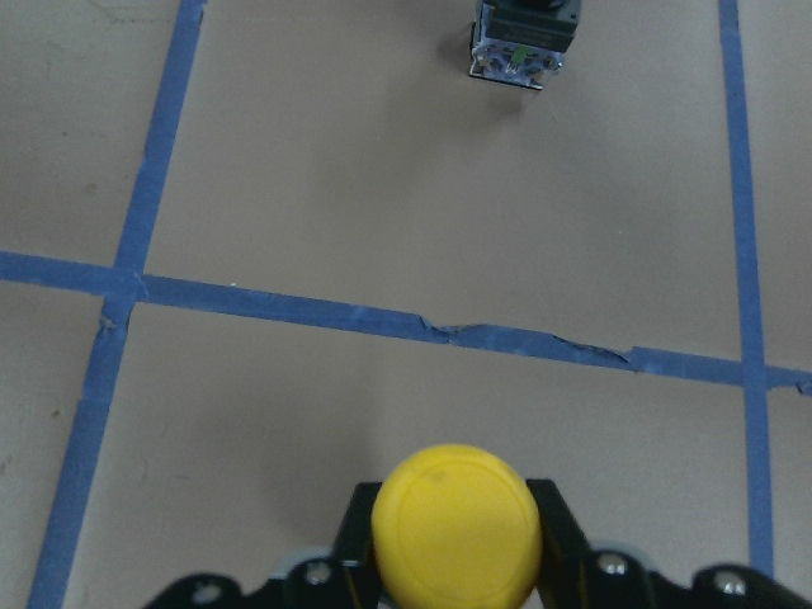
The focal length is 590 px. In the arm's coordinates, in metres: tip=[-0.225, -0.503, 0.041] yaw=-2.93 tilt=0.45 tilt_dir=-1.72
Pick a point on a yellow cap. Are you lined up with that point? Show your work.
Yellow cap: pixel (454, 514)
Going straight down, the gripper lands at: (452, 516)
Error right in the picture ≈ -0.005 m
Error up in the picture ≈ 0.001 m
Picture right, in the arm's axes = (cos(yaw), sin(yaw)) = (cos(-2.93), sin(-2.93)) = (-0.978, -0.210)
Picture up, in the arm's axes = (-sin(yaw), cos(yaw)) = (0.210, -0.978)
Move = error right × picture right + error up × picture up = -0.005 × (-0.978, -0.210) + 0.001 × (0.210, -0.978) = (0.005, 0.000) m
New position = tip + move = (-0.225, -0.503) + (0.005, 0.000) = (-0.220, -0.503) m
Distance to move = √(0.005² + 0.000²) = 0.005 m
Lined up (within 0.02 m)? 0.005 < 0.02, so yes
